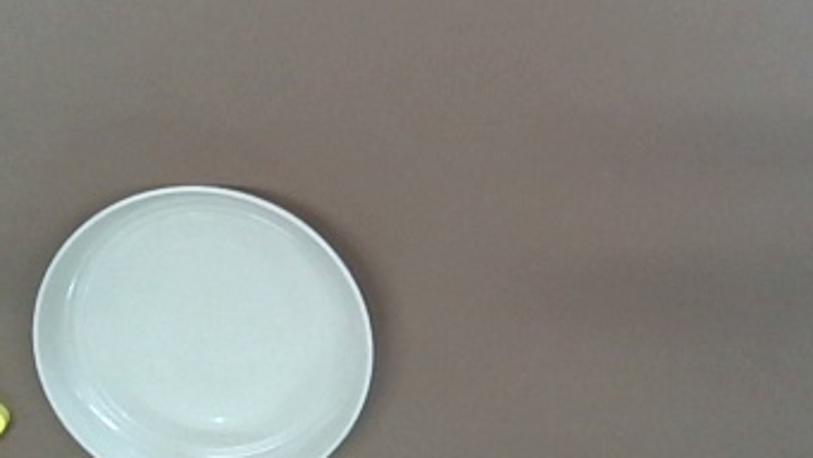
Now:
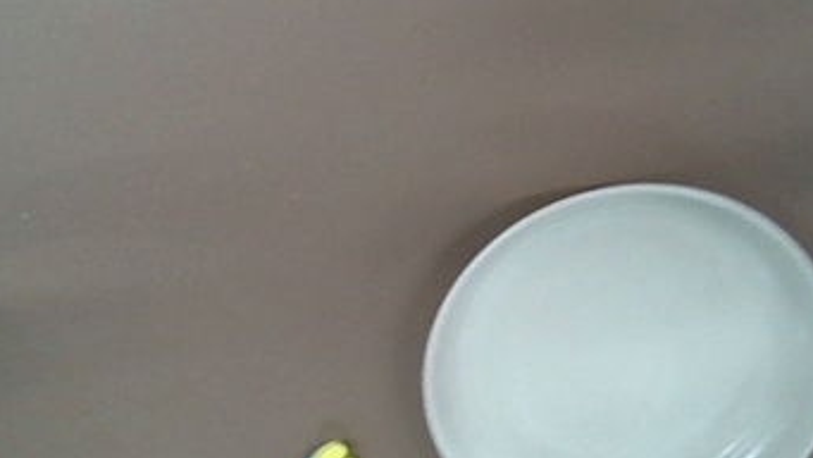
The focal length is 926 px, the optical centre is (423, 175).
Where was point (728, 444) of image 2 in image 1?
[286, 425]
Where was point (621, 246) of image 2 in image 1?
[215, 241]
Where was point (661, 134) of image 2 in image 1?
[260, 158]
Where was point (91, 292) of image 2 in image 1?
out of view
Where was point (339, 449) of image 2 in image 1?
out of view
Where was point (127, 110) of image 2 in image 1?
out of view
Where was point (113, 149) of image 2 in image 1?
out of view
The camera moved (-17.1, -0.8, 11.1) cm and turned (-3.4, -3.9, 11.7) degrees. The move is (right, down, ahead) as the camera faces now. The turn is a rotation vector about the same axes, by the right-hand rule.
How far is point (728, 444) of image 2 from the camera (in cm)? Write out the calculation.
In image 1: (286, 425)
Lens distortion: small
With the camera's turn undone = (286, 425) rotated by (3.4, 3.9, -11.7) degrees = (398, 382)
Parallax in x = 398 - 728 = -330 px
Pixels from centre = 398 - 423 = -25 px
Depth = (focal length * move right - pixels from centre * move ahead) / parallax = (926 * (-17.1) - (-25) * 11.1) / (-330) = (-15834.6 - (-277.5)) / (-330) = -15557.1 / (-330) = 47.1 cm
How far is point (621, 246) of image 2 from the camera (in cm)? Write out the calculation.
In image 1: (215, 241)
Lens distortion: small
With the camera's turn undone = (215, 241) rotated by (3.4, 3.9, -11.7) degrees = (292, 220)
Parallax in x = 292 - 621 = -329 px
Pixels from centre = 292 - 423 = -131 px
Depth = (focal length * move right - pixels from centre * move ahead) / parallax = (926 * (-17.1) - (-131) * 11.1) / (-329) = (-15834.6 - (-1454.1)) / (-329) = -14380.5 / (-329) = 43.7 cm
